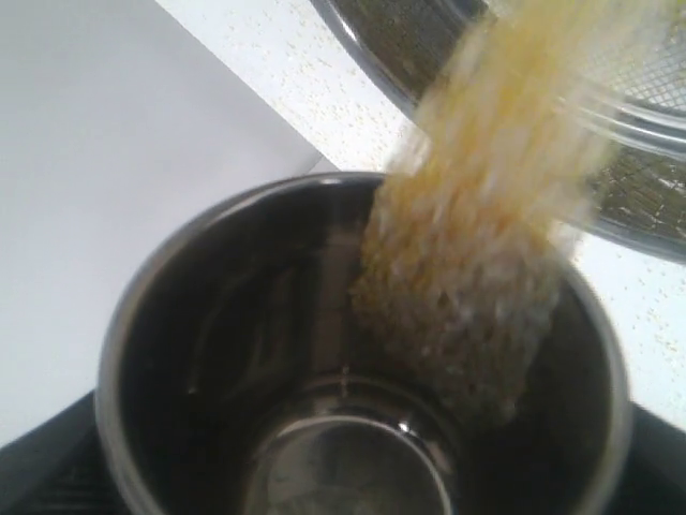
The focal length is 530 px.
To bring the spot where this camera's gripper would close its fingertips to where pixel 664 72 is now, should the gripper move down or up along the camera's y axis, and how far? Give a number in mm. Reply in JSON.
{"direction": "up", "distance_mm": 83}

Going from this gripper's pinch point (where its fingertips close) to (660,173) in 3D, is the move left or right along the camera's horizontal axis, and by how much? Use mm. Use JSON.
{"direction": "right", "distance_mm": 93}

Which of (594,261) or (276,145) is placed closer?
(594,261)

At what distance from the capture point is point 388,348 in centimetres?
11.5

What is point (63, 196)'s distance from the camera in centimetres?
73.6

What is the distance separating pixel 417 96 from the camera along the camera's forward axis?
0.184m

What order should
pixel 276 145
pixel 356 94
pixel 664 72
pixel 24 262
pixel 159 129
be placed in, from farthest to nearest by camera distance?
pixel 276 145
pixel 159 129
pixel 24 262
pixel 356 94
pixel 664 72

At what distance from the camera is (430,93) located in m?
0.185

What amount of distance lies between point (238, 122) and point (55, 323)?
387mm

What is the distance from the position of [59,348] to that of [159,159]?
29.5 cm

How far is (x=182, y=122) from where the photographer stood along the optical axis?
792mm

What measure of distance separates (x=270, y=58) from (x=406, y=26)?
19.2 centimetres

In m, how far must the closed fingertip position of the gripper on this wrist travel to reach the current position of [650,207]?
0.102

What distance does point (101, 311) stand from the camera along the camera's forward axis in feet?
2.457

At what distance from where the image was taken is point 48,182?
0.728 metres

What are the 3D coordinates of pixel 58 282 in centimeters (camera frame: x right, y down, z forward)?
(-39.0, 6.7, 73.4)

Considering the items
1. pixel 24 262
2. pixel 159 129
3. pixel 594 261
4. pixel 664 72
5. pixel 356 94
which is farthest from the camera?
pixel 159 129

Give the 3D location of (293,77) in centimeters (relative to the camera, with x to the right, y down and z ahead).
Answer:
(-3.3, -10.6, 35.8)

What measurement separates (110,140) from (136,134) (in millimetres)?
35

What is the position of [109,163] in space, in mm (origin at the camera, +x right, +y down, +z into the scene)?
(-331, -100, 758)

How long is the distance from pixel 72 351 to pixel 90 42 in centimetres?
42.6

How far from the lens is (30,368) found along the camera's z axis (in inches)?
28.12

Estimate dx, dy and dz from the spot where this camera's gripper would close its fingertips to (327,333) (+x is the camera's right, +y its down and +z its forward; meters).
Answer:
(-0.005, -0.009, 0.002)

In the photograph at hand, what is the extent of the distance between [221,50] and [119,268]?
46.2cm

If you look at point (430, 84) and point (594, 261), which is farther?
point (594, 261)

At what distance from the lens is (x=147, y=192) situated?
2.542 feet

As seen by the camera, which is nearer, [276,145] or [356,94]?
[356,94]
